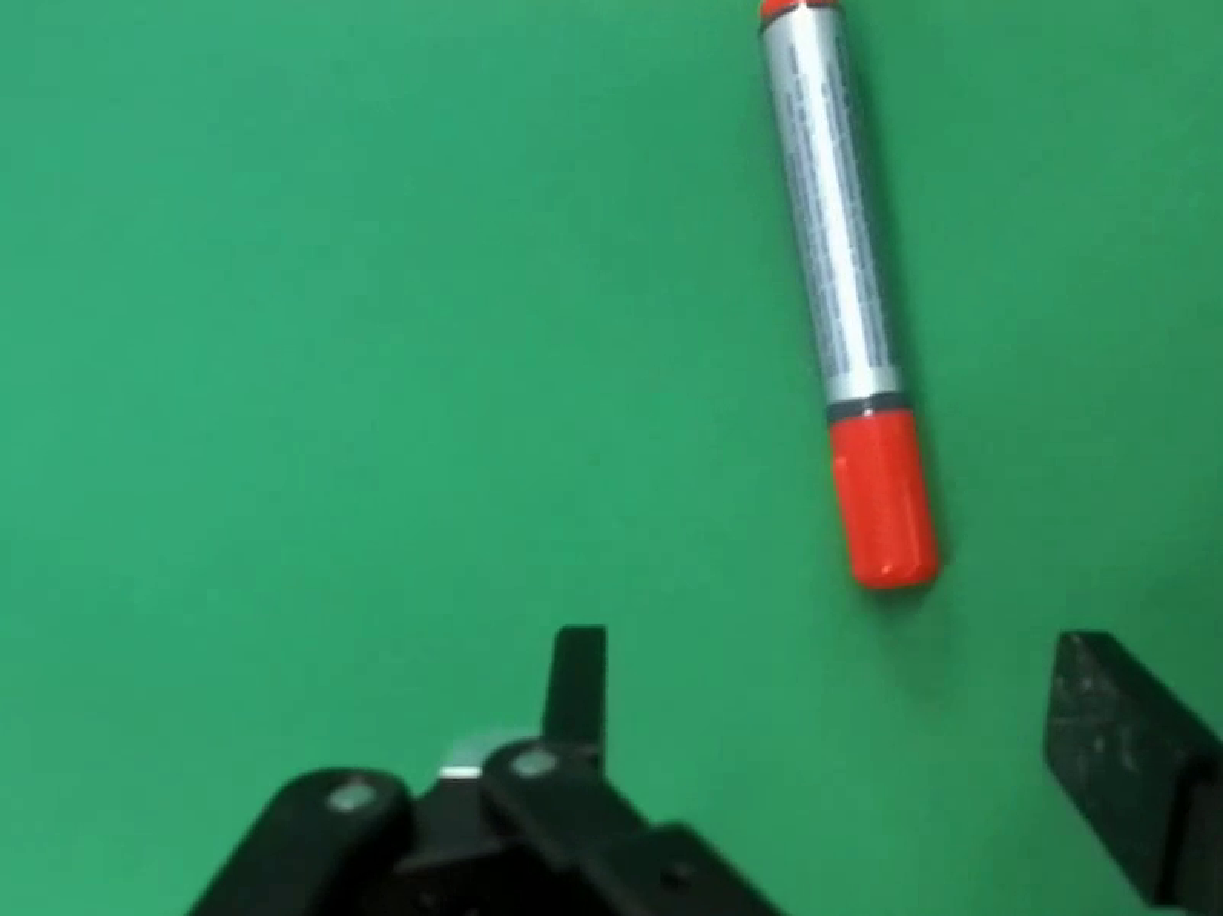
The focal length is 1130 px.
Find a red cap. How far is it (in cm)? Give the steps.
Pixel: (873, 439)
Edges: (868, 414), (898, 587)
Span in the image = sqrt((898 - 868)^2 + (587 - 414)^2) = 176 px
Real span: about 3.8 cm
Depth = focal length * real span / span in the image = 1130 * 3.8 / 176 = 24.4 cm
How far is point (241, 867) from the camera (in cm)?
10.3
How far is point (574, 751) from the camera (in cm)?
12.5
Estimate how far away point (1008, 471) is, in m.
0.239
